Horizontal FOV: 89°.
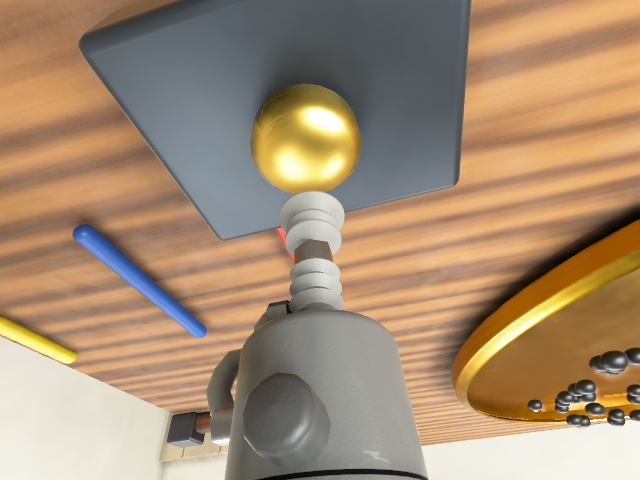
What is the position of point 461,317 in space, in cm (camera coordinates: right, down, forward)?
(19.1, 10.4, 44.1)

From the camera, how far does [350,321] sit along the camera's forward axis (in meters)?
0.070

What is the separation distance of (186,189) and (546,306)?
366 mm

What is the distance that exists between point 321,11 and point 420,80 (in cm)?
4.9

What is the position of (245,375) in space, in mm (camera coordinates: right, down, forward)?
(-16, 29, 69)

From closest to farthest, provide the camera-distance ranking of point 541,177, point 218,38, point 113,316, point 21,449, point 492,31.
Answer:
point 218,38 < point 492,31 < point 541,177 < point 113,316 < point 21,449

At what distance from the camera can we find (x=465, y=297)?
40.3 cm

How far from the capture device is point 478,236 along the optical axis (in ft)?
1.050

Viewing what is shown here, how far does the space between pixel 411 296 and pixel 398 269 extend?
0.200 ft

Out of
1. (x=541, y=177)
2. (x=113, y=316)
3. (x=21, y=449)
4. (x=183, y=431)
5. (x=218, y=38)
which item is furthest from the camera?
(x=21, y=449)

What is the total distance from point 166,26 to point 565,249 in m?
0.397

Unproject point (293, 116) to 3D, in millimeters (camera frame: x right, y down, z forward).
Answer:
(-10, -47, 124)

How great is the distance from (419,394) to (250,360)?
2.320 feet

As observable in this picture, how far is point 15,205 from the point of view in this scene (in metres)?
0.257

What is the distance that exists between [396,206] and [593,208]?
7.35 inches

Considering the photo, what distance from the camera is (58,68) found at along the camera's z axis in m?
0.188

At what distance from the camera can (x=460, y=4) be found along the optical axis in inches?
4.73

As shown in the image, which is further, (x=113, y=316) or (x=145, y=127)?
(x=113, y=316)

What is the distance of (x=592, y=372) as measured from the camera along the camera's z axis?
0.591m

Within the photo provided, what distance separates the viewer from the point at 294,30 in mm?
123

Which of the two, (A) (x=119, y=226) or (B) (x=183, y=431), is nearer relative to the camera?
(A) (x=119, y=226)

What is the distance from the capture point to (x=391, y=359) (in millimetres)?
71
